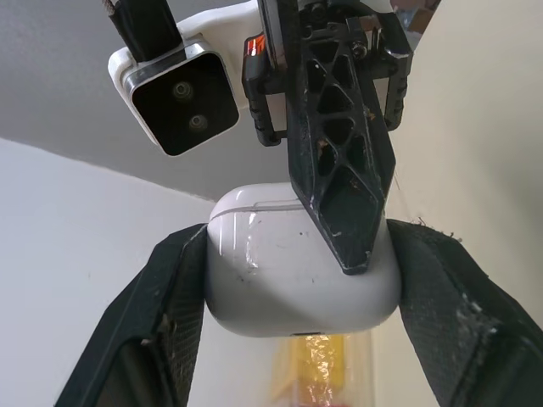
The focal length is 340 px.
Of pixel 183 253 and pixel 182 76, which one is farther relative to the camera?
pixel 182 76

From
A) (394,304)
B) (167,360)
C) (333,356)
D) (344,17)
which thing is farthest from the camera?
(333,356)

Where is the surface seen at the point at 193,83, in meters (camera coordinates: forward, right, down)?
(0.142, -0.034, -0.052)

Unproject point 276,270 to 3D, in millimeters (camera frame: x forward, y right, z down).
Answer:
(83, 1, 16)

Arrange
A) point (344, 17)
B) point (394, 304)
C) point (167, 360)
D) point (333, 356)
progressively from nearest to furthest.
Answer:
point (167, 360) < point (394, 304) < point (344, 17) < point (333, 356)

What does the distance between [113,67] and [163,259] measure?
0.112 meters

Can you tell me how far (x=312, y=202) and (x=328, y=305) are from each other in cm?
2.6

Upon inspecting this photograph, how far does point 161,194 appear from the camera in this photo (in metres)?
0.836

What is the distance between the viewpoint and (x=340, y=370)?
1.320 feet

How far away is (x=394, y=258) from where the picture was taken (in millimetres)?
87

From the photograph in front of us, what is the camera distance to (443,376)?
0.226 feet

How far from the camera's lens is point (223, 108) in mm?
154

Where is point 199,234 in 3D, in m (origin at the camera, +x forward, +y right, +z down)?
(0.091, -0.019, 0.008)

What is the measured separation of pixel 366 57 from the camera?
106 mm

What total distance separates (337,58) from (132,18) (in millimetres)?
90

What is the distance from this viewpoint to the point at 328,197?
0.084 meters

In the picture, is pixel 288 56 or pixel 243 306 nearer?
pixel 243 306

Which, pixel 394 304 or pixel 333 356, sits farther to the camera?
pixel 333 356

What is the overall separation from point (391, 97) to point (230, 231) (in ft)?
0.274

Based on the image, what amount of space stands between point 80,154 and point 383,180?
0.872m

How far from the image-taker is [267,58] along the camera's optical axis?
11.2 centimetres

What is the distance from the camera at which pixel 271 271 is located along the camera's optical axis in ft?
0.273
